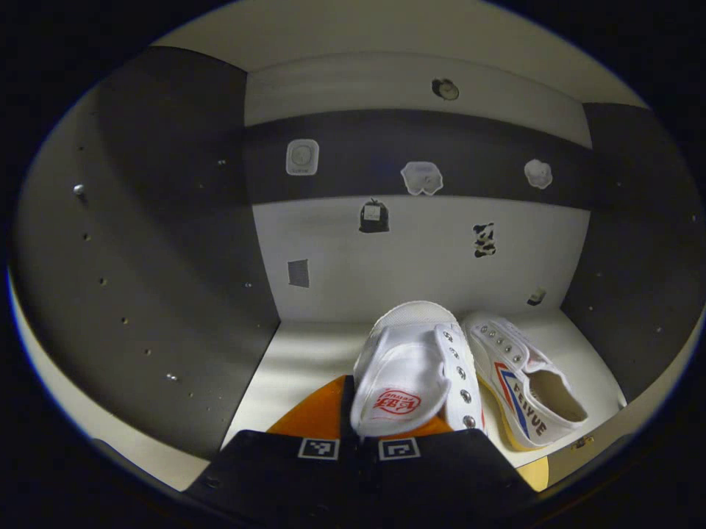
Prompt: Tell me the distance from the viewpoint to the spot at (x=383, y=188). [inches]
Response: Its depth is about 9.7 inches.

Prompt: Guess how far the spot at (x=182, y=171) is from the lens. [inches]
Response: Roughly 5.3 inches from the viewpoint.

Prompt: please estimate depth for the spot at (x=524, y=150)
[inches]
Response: Roughly 7.6 inches from the viewpoint.

